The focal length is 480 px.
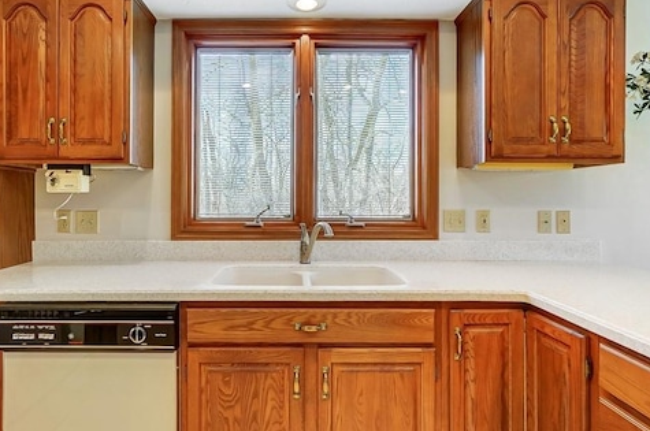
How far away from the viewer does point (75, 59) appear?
77.1 inches

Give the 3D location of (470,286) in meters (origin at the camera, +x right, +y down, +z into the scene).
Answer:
(0.52, 0.26, 1.74)

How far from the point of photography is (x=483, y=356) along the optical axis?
5.57ft

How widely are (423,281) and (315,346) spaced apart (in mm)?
497

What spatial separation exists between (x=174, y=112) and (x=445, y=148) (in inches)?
53.8

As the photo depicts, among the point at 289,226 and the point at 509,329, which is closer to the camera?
the point at 509,329

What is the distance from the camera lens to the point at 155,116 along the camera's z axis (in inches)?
92.2

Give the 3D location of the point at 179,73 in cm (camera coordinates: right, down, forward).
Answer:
(-72, -71, 234)

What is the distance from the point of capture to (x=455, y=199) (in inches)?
95.8

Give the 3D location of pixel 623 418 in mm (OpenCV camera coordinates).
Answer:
(756, 515, 1248)

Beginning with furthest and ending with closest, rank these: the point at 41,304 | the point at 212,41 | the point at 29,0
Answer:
1. the point at 212,41
2. the point at 29,0
3. the point at 41,304

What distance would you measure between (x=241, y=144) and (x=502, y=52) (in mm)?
1279

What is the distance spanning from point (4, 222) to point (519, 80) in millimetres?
2342

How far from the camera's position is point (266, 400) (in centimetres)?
165

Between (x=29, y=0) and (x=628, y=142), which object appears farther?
(x=628, y=142)

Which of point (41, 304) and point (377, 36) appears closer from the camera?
point (41, 304)

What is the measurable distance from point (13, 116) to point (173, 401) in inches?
53.8

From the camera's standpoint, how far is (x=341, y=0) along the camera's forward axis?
2.14 meters

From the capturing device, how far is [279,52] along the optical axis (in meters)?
2.43

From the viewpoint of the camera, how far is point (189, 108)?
2375 mm

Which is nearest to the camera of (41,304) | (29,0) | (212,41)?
(41,304)

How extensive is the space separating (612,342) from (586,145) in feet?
3.52

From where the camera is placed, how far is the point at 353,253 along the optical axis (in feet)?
7.81
